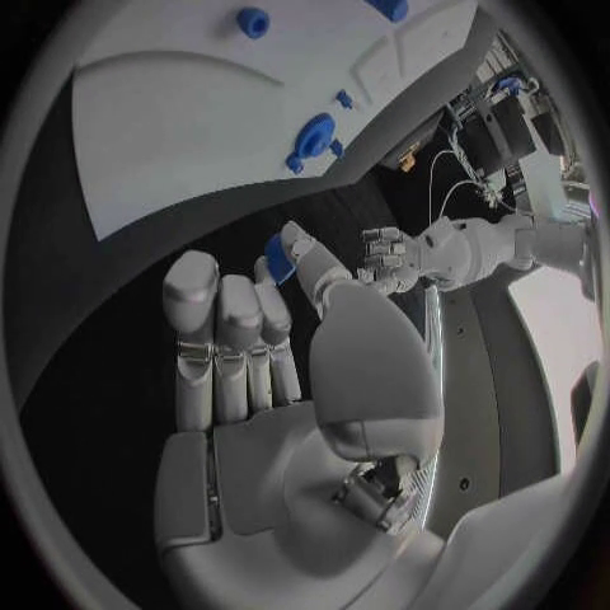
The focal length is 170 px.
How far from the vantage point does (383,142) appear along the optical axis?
403mm

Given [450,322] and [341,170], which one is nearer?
[341,170]

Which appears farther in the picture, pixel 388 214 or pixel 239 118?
pixel 388 214

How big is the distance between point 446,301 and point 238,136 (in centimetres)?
307.0

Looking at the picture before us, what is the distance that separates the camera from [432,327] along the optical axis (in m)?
2.045

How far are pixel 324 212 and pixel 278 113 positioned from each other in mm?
1131

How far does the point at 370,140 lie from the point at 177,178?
1.432ft

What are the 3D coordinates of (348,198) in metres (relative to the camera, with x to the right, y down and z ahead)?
(0.467, -0.816, 1.488)

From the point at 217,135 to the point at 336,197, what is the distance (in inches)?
57.00

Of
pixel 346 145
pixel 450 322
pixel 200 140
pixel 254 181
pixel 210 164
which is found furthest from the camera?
pixel 450 322

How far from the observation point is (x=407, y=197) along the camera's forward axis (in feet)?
7.163

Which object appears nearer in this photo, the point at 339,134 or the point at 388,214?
the point at 339,134

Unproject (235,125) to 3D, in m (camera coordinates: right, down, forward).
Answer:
(-0.054, -0.121, 0.108)

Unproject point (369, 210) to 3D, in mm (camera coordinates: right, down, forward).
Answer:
(786, -865, 1749)

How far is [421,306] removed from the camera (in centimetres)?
219.4

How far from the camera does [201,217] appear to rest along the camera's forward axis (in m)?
0.192

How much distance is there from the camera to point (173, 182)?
0.109m

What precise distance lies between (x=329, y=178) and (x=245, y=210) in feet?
0.890

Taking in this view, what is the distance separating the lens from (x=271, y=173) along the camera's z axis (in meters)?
0.214

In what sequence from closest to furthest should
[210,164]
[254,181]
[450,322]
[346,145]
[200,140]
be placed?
[200,140]
[210,164]
[254,181]
[346,145]
[450,322]

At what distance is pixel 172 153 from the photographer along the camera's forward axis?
87mm

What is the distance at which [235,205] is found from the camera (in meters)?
0.229

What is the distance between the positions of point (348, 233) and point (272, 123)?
1289 mm
